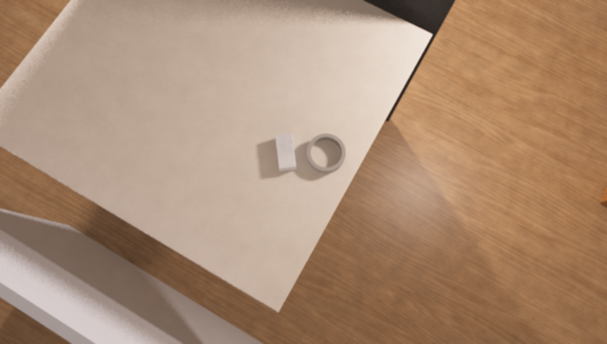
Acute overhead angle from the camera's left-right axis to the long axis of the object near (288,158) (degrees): 82
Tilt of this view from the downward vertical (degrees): 14
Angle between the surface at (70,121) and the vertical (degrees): 90
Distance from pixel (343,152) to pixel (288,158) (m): 0.131
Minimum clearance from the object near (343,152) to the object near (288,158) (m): 0.029
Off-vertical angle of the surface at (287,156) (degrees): 90
